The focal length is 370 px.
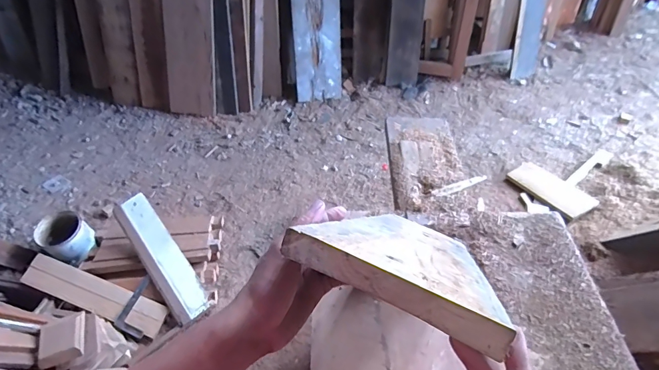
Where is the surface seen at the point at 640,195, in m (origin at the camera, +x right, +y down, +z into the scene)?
(1.448, 0.051, 1.737)

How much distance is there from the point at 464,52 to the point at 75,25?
227.1cm

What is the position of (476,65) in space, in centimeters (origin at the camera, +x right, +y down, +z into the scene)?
(96.8, -78.8, 246.2)

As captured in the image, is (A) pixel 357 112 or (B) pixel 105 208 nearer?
(B) pixel 105 208

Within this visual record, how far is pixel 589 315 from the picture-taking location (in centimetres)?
78.7

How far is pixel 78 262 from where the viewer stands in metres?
1.569

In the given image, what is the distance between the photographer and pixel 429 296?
27.4 centimetres

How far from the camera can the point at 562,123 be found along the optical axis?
2.182 metres

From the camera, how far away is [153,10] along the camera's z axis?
1975 millimetres

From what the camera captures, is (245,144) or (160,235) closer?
(160,235)

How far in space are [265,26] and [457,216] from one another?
166.7 cm

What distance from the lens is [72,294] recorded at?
1387 millimetres

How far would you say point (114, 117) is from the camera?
87.53 inches

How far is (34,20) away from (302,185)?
1.869 m

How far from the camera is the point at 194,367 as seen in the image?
0.316 m

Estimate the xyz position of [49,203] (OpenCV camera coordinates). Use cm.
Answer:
(-136.6, 8.9, 182.1)

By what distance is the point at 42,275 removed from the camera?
4.602 ft

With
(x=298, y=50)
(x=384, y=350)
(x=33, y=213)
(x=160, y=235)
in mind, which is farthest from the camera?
(x=298, y=50)

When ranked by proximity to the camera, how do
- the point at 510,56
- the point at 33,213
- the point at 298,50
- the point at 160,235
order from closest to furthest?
the point at 160,235 → the point at 33,213 → the point at 298,50 → the point at 510,56

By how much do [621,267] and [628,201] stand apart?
461mm

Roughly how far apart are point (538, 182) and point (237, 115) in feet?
5.425

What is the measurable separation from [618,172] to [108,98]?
290.3 centimetres
